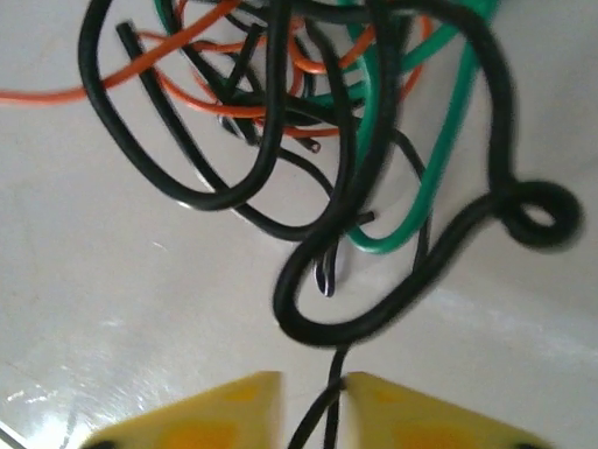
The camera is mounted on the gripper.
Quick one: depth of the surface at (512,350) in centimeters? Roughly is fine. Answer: 12
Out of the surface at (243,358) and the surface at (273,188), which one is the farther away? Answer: surface at (243,358)
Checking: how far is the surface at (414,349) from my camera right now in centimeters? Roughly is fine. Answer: 13
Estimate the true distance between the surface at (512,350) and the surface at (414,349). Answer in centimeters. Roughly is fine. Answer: 3
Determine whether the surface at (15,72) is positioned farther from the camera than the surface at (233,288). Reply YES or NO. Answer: YES
